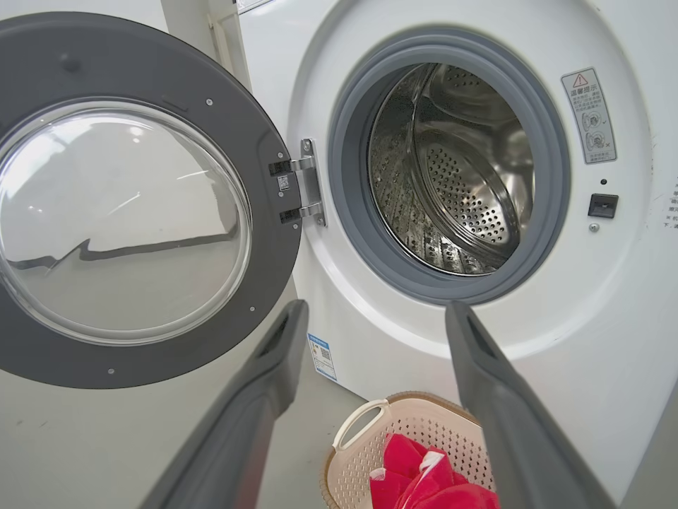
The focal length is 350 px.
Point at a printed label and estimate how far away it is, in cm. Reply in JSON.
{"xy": [581, 82], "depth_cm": 30.6}
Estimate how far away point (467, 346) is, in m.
0.09
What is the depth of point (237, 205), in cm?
50.3
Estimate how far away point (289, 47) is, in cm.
48.5
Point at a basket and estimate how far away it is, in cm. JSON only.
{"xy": [418, 416], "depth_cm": 60.0}
